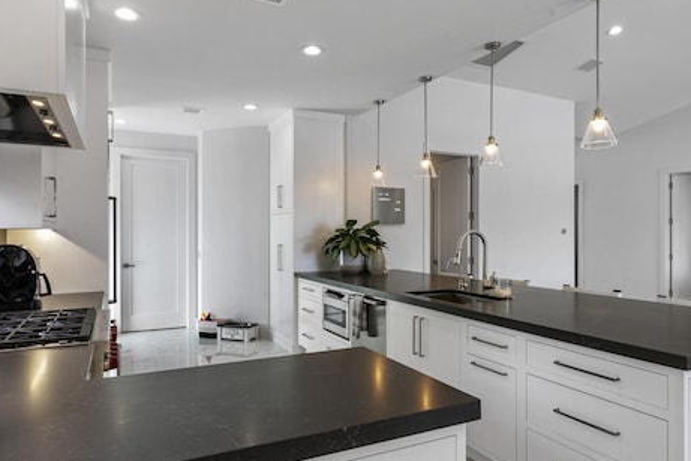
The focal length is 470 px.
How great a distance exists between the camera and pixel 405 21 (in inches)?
111

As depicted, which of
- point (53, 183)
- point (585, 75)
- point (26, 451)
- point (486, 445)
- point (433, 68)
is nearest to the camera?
point (26, 451)

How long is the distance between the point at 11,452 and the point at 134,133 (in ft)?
18.8

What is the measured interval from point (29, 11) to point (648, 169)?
8.23 metres

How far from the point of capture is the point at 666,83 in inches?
236

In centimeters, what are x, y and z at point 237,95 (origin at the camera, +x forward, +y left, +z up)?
(440, 99, 125)

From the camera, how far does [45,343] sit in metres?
1.86

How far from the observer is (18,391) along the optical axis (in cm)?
123

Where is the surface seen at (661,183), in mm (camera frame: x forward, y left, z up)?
(7149, -4872, 723)

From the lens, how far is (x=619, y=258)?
299 inches

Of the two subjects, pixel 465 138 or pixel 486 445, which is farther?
pixel 465 138

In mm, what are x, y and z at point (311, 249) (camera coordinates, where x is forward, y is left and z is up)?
(4945, 357, -199)

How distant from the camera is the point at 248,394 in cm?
118

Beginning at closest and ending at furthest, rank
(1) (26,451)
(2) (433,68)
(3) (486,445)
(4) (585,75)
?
(1) (26,451), (3) (486,445), (2) (433,68), (4) (585,75)

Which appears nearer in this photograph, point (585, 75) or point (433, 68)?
point (433, 68)

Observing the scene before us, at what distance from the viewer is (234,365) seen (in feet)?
4.78

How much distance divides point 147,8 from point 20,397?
2.25m

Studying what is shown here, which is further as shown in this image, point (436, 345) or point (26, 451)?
point (436, 345)

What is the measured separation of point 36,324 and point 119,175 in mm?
3991

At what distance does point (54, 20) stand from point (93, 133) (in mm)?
2029

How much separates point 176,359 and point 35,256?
6.46 feet

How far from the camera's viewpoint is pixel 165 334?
5.85 meters

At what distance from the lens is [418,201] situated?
17.4 ft
